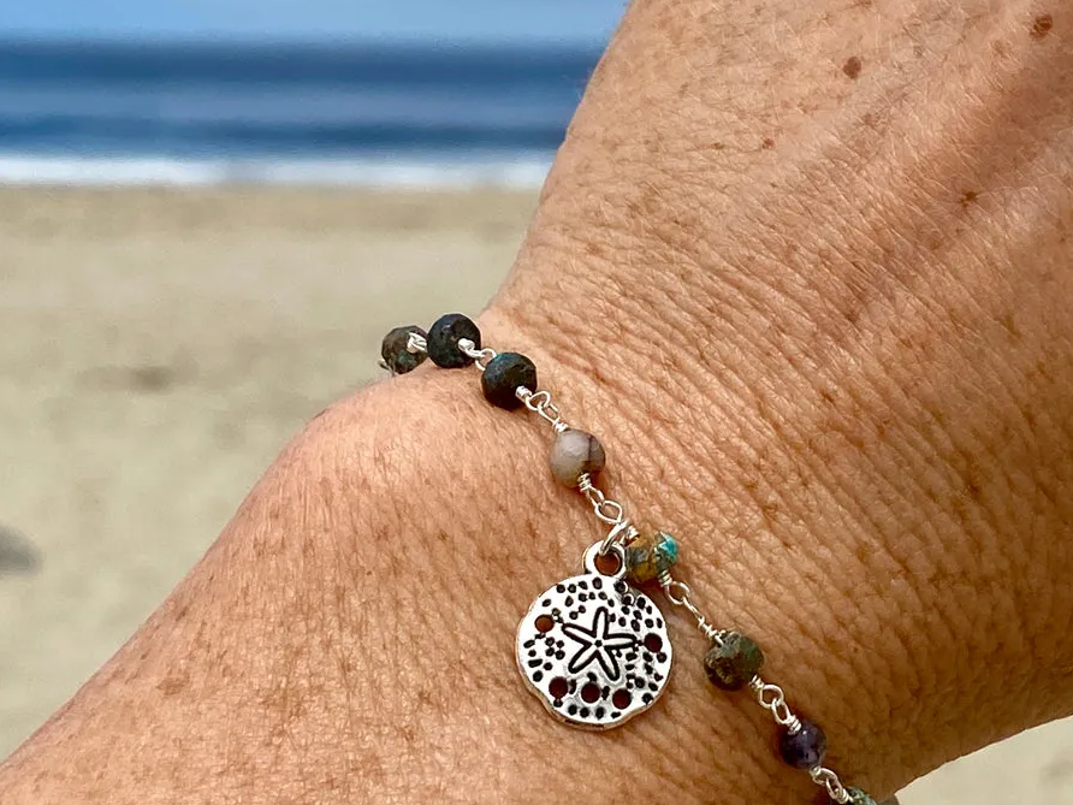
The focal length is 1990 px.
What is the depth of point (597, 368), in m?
0.18
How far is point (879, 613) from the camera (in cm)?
17.8
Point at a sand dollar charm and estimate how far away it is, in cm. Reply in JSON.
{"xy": [594, 646], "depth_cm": 17.5}
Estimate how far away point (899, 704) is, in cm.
18.2
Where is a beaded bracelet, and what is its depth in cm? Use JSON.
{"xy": [616, 619], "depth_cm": 17.7}
